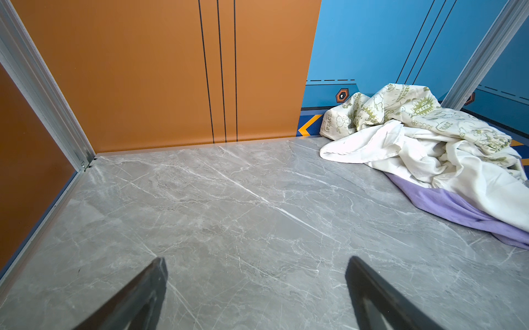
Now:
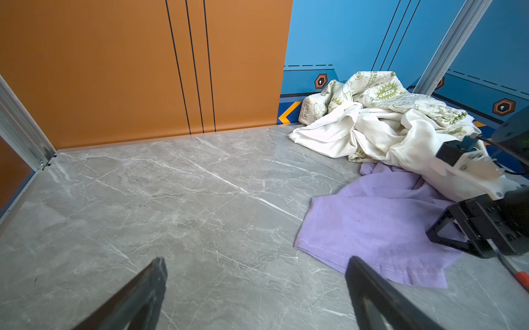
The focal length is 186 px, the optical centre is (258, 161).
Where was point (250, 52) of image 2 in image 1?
[274, 68]
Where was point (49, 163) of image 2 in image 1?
[90, 165]
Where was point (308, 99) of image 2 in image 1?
[330, 112]
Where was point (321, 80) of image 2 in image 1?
[342, 94]
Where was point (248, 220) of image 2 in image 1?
[269, 229]
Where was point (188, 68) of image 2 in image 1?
[217, 82]
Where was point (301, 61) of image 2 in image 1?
[323, 76]
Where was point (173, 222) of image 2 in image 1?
[199, 227]
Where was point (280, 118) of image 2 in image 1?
[300, 130]
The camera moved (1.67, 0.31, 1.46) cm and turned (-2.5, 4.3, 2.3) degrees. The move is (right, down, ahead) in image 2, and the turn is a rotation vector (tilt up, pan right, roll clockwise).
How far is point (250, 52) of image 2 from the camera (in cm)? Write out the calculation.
Match in image 1: (274, 68)
Lens distortion: small, but non-square pixels can throw off triangulation
Depth by eye ≈ 46.5 cm
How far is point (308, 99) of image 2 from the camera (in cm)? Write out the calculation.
Match in image 1: (330, 112)
Lens distortion: small
Corrected for the turn = (330, 112) rotated by (2.5, -4.3, -2.3) degrees = (313, 102)
Disparity in x = 313 − 308 = 5 px, too small to triangulate
Depth by eye ≈ 54.9 cm
